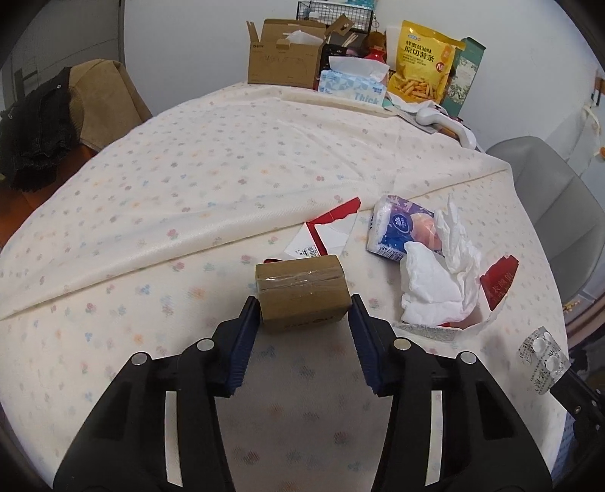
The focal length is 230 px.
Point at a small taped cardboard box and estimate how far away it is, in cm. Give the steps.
Position in the image: (301, 294)
Opposite edges: (258, 300), (346, 283)
Size in the image = √((346 - 258)² + (300 - 283)²) = 90 px
True size ≈ 4.5 cm
Depth = focal length × true size / size in the image = 230 × 4.5 / 90 = 11.5 cm
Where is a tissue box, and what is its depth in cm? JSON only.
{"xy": [352, 85], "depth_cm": 38.6}
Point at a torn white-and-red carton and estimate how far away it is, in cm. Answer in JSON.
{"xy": [499, 283], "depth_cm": 11.5}
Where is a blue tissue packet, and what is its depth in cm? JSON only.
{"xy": [397, 229], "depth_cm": 16.4}
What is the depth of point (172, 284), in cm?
13.1
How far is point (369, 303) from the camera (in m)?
0.143
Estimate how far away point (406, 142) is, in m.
0.302
